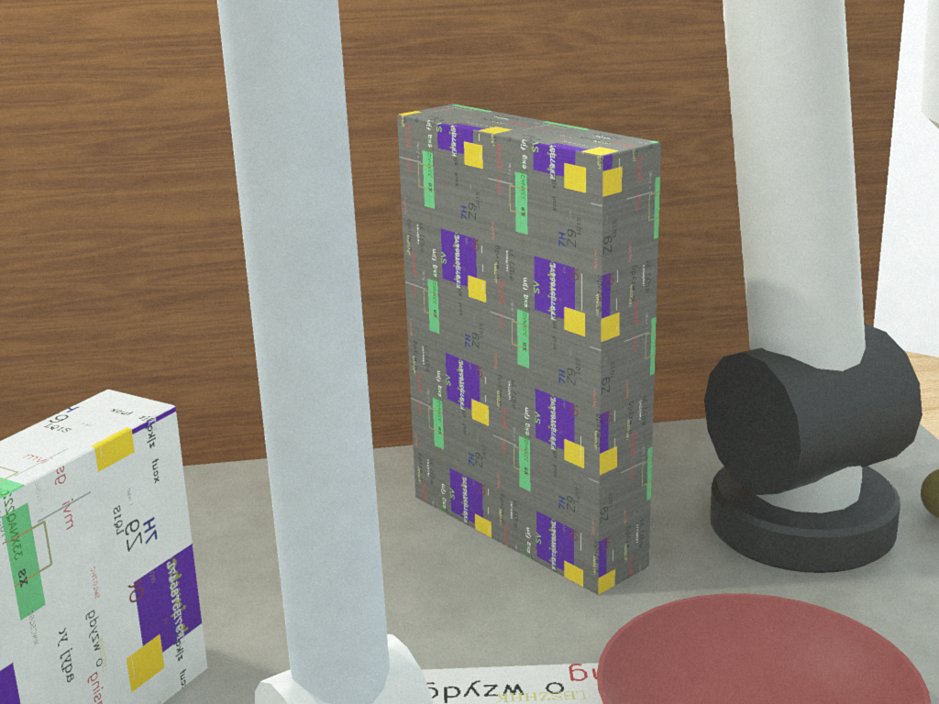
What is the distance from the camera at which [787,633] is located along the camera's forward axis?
798 millimetres

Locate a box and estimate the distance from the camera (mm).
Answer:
(533, 333), 862 mm

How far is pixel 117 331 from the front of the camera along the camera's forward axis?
111.6 centimetres

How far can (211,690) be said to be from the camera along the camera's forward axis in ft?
2.61

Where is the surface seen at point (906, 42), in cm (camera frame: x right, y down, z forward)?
(116.3, -82.4, 337.1)

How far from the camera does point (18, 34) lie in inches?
39.97

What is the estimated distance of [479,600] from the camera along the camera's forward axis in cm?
88.2

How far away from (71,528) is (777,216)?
1.635 feet

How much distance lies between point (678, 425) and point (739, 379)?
24.0cm

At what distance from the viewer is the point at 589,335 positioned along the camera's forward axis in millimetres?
820

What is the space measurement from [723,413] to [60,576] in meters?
0.48

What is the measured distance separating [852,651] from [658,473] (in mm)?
301

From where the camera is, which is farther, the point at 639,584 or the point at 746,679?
the point at 639,584

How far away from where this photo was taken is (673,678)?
778mm

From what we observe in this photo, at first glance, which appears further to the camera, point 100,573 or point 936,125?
point 100,573

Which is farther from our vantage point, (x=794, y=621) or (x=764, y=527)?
(x=764, y=527)

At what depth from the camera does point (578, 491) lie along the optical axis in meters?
0.87

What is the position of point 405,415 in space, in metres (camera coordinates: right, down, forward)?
(-0.060, 0.060, 1.188)
